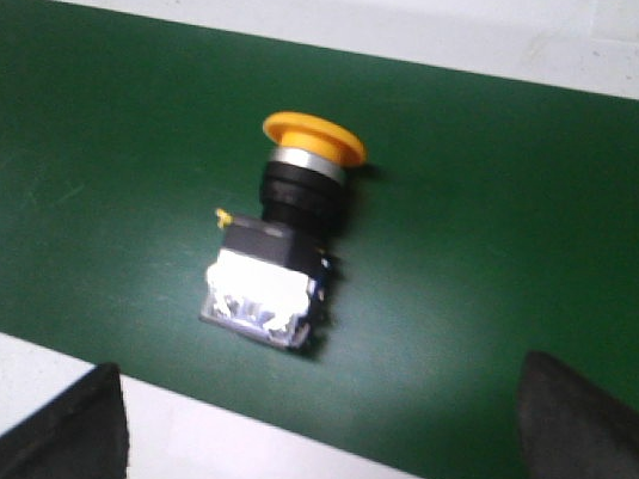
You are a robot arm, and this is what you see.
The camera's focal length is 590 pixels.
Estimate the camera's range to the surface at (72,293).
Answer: About 0.238 m.
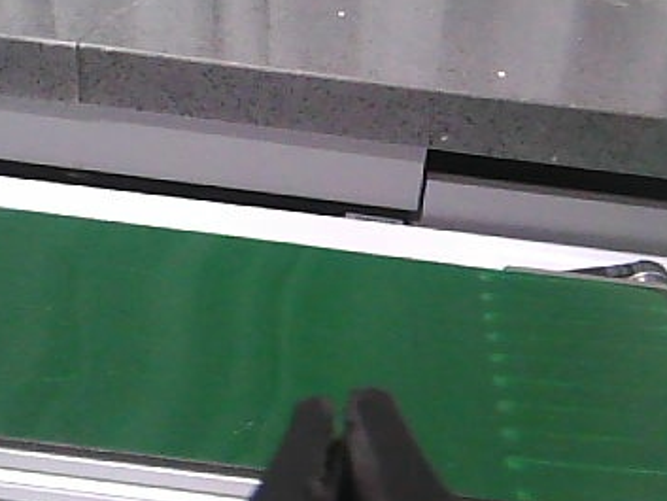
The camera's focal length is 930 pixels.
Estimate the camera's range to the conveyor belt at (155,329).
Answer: About 0.346 m.
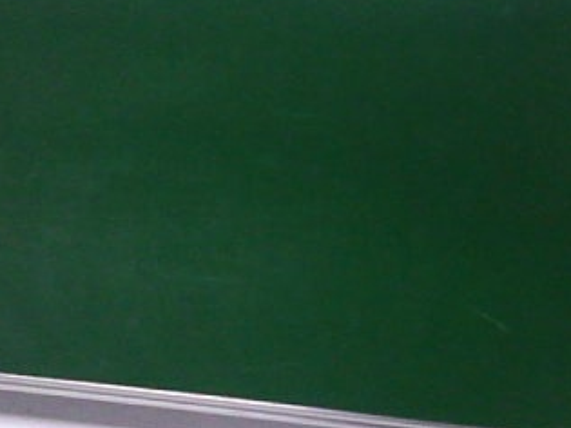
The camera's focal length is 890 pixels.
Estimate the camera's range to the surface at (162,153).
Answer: About 0.293 m.
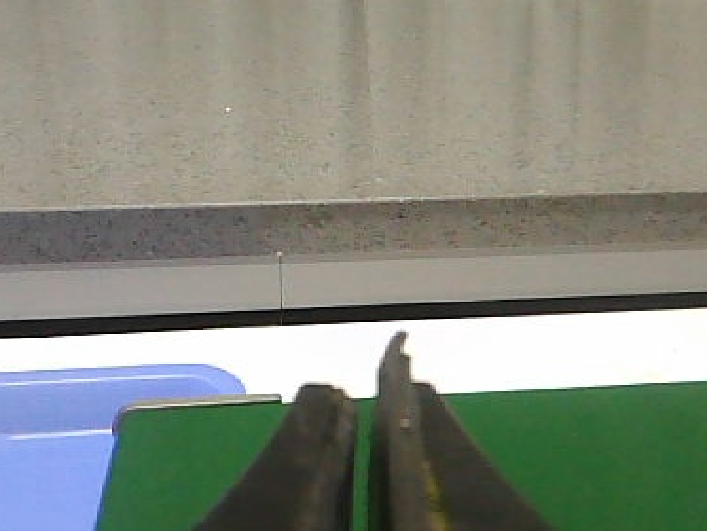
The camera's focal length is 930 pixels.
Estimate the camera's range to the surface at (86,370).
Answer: About 0.544 m.
